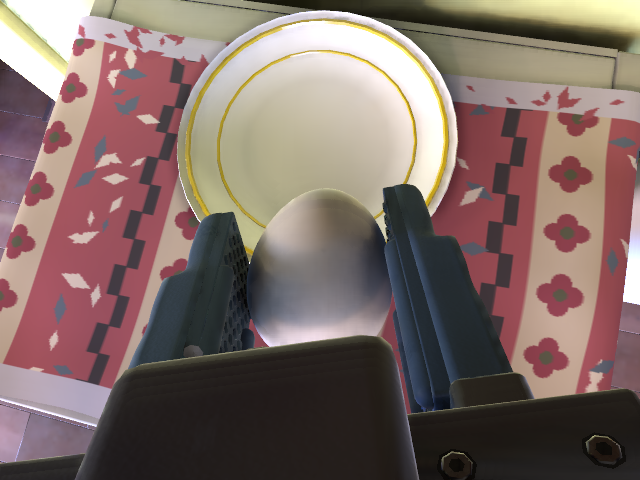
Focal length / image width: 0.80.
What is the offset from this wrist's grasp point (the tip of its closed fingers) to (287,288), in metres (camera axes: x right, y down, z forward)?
(-0.007, 0.013, -0.028)

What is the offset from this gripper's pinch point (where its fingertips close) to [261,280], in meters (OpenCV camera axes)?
(-0.014, 0.011, -0.023)

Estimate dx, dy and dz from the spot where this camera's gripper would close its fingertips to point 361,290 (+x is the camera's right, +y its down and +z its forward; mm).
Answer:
(12, 13, -27)

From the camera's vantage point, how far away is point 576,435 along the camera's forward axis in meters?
0.07

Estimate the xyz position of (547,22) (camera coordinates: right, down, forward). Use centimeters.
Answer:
(13.9, -13.3, 31.6)

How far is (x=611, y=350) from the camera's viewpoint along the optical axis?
266 mm

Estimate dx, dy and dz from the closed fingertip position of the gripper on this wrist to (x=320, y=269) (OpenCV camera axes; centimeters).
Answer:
(0.2, 0.8, -3.1)

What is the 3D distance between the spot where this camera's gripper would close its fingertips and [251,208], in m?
0.14

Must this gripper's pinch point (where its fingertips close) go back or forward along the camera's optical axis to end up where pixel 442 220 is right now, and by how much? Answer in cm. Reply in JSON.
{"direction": "forward", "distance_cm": 13.2}

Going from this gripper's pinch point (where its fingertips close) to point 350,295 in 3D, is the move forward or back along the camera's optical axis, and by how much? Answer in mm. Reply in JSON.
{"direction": "back", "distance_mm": 29}

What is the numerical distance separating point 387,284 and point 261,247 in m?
0.04

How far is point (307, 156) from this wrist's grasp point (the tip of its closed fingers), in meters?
0.15

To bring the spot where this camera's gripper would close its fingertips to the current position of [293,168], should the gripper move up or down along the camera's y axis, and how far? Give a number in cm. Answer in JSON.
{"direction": "up", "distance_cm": 4.1}

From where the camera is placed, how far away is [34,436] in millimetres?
1420

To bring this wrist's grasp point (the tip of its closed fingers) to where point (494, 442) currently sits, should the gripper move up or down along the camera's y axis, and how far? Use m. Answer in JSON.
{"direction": "down", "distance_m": 0.027}

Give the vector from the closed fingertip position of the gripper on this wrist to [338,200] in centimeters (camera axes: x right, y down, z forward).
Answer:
(0.6, -0.9, -2.7)

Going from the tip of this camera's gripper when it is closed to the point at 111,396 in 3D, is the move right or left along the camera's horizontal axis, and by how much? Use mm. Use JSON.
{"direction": "left", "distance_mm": 21}

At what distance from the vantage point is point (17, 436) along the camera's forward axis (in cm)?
142.5

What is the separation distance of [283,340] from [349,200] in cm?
4.1

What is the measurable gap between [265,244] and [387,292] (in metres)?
0.04
